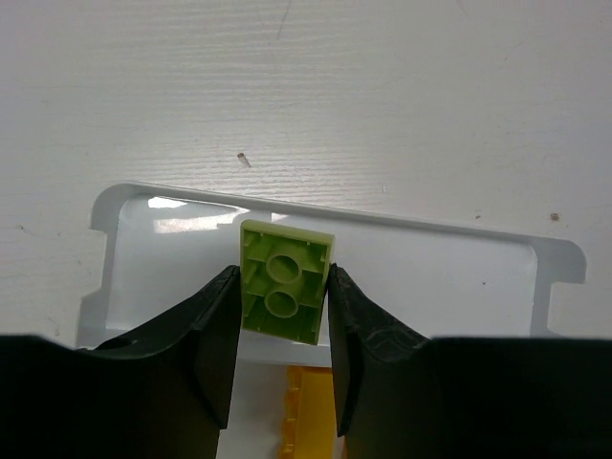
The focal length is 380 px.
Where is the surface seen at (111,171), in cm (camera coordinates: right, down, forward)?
(-10.4, -3.4, 20.7)

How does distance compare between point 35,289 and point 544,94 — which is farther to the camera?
point 544,94

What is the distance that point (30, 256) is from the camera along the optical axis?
0.20 metres

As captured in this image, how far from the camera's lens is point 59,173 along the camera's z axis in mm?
204

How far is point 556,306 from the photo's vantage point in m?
0.24

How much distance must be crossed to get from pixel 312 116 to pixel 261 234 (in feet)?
0.37

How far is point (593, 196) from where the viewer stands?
0.25 m

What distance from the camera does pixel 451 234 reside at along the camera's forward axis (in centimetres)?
23.2

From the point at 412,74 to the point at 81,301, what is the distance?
0.23 meters

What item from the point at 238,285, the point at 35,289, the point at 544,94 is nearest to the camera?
the point at 238,285

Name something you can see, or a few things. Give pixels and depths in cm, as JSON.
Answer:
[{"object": "pale yellow-green lego", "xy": [285, 290], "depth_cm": 13.8}]

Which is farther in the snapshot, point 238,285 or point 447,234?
point 447,234

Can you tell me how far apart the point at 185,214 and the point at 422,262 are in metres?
0.14

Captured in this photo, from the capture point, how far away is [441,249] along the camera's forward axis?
0.759 feet

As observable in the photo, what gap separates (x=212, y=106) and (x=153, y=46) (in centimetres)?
4.7

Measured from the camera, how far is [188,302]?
103 millimetres

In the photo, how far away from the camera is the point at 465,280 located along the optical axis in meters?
0.23

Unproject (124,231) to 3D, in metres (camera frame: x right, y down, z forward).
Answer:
(-0.096, -0.001, 0.207)
